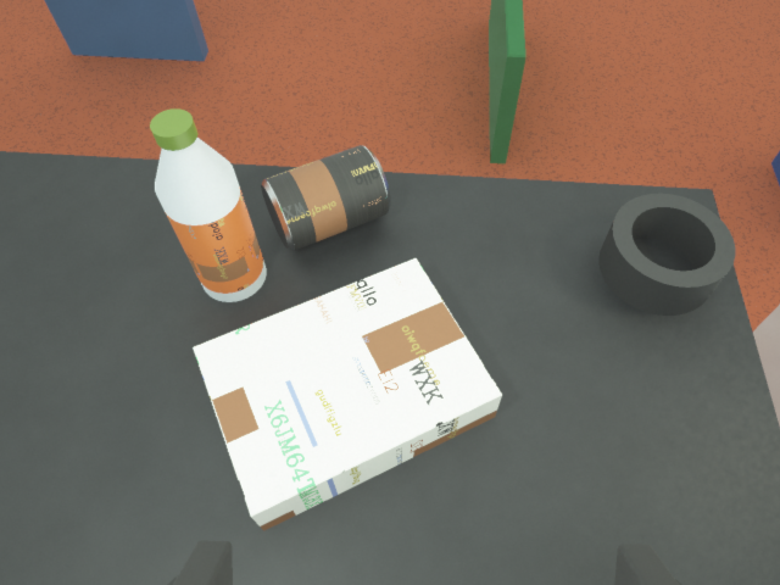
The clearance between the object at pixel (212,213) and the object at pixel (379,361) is 2.4 inches.
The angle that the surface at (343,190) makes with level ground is 41 degrees.
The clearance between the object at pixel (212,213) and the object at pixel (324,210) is 1.0 inches.
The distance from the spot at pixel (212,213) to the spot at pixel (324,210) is 4.7 inches.
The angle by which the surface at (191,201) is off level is 64 degrees.
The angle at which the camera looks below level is 57 degrees.
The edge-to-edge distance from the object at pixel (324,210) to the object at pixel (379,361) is 2.9 inches.
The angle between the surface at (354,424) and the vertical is 90 degrees.
